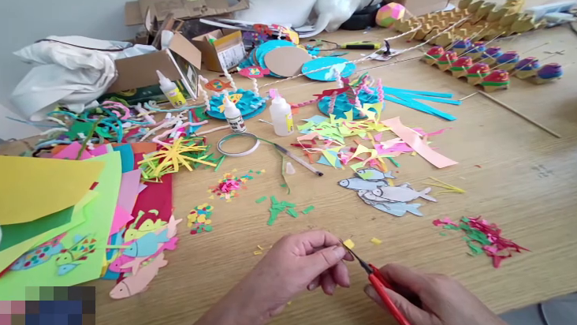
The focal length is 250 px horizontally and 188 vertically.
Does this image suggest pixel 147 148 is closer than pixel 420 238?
No

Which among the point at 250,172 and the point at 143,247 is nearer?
the point at 143,247

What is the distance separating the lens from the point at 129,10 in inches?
29.56

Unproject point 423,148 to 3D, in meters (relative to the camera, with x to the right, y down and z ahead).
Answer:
(0.232, -0.034, 0.449)

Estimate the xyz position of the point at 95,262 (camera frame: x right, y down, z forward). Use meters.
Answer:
(-0.280, 0.191, 0.349)

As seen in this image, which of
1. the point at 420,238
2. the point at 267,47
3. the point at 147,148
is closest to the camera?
the point at 420,238

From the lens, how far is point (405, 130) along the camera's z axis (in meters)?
0.482

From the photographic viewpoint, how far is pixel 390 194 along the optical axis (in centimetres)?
38.5

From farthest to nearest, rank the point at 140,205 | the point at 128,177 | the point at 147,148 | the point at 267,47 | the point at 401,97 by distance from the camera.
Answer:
the point at 267,47 > the point at 401,97 > the point at 147,148 > the point at 128,177 > the point at 140,205

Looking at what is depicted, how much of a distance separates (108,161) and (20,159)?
7.19 inches

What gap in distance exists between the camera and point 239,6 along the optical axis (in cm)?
75.9

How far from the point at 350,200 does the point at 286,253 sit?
17.6 centimetres

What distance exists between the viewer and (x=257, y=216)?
38.1 cm

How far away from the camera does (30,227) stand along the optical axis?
15.20 inches

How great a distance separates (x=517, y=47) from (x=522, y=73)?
213 millimetres

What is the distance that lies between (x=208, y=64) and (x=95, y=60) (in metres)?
0.380

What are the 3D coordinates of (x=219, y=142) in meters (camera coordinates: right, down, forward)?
(-0.148, -0.059, 0.512)

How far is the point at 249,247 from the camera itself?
1.138ft

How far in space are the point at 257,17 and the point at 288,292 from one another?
1.026 m

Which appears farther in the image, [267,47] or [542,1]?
[542,1]

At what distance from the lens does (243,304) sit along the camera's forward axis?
212 mm

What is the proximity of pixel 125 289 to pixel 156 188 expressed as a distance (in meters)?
0.197

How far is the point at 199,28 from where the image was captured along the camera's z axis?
82.2cm
